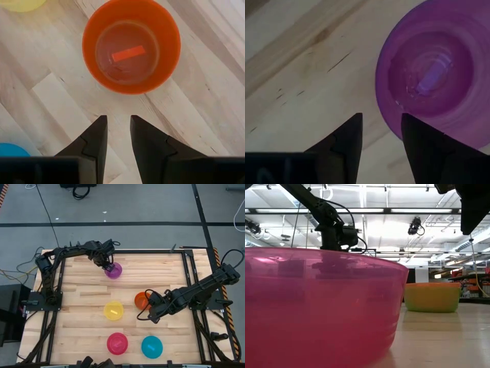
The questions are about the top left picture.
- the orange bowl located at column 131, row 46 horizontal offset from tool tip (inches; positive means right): 1.1
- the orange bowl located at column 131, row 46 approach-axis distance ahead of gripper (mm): 156
